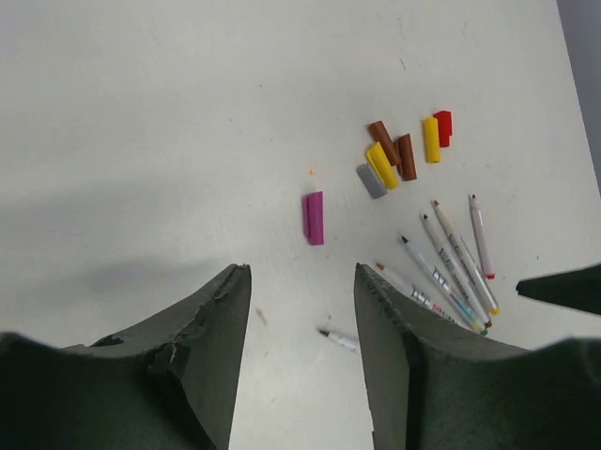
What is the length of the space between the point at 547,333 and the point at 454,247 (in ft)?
0.553

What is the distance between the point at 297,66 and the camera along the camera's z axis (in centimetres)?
29.8

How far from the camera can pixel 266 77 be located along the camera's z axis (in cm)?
28.5

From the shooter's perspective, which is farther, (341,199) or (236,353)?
(341,199)

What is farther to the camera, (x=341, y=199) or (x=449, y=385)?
(x=341, y=199)

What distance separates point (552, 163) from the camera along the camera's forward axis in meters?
0.439

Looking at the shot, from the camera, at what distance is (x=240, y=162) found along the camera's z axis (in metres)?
0.270

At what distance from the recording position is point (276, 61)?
0.952 feet

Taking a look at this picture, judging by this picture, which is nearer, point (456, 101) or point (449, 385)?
point (449, 385)

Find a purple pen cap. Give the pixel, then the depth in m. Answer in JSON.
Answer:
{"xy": [313, 217], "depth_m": 0.282}

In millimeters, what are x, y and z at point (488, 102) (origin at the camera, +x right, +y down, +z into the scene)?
(204, -137, 397)

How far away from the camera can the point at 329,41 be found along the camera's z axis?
0.313m

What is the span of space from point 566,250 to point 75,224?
1.651 ft

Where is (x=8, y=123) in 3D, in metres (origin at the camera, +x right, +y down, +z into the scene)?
(-0.170, -0.061, 0.212)

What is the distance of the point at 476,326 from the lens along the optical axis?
34.7 centimetres

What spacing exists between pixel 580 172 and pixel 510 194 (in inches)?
5.78

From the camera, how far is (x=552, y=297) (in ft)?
0.746

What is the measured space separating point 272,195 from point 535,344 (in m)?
0.336
